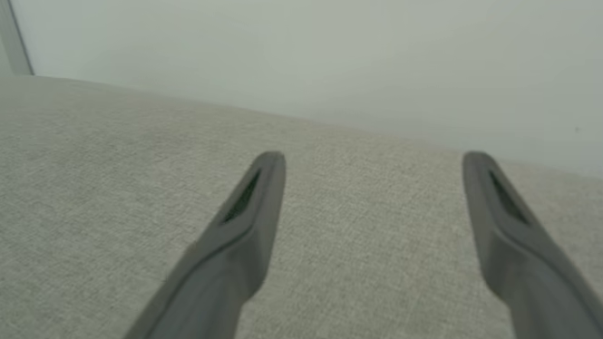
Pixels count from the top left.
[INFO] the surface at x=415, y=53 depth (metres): 0.487
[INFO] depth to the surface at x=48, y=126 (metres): 0.379
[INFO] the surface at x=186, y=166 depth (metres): 0.300
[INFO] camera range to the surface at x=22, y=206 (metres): 0.266
